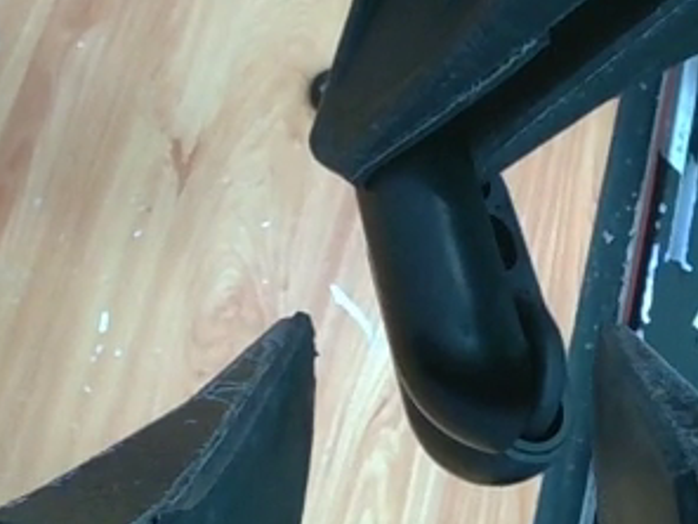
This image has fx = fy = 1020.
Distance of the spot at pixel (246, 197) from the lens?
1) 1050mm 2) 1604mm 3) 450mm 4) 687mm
3) 450mm
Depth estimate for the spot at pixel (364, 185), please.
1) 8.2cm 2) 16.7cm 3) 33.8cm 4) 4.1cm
2) 16.7cm
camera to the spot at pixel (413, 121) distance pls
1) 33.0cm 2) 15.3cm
2) 15.3cm
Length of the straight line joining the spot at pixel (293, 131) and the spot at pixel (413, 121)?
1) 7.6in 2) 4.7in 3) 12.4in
3) 12.4in
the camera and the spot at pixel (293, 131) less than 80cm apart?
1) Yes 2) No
1) Yes
